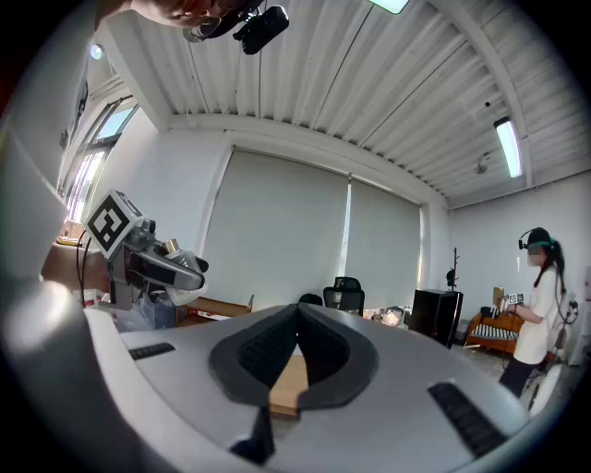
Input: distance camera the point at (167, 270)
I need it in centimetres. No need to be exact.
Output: 15
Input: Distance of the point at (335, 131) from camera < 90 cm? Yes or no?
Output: no
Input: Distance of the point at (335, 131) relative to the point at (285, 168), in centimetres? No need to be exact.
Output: 90
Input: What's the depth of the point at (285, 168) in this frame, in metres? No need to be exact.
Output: 1.90
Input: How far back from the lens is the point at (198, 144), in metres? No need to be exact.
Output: 1.49
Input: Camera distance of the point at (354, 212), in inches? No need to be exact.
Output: 80
